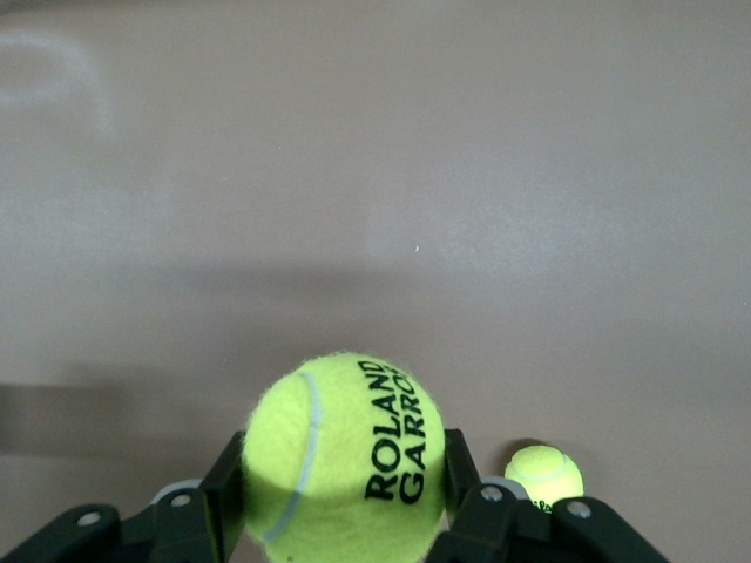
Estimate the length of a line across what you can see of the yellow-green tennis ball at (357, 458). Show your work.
Physical size ~ 5.8 cm
Edge pixels: (242, 458), (442, 458)
Size in pixels = 442 - 242 = 200 px
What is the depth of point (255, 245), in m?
0.46
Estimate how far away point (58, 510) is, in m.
0.50
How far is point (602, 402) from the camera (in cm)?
44.0
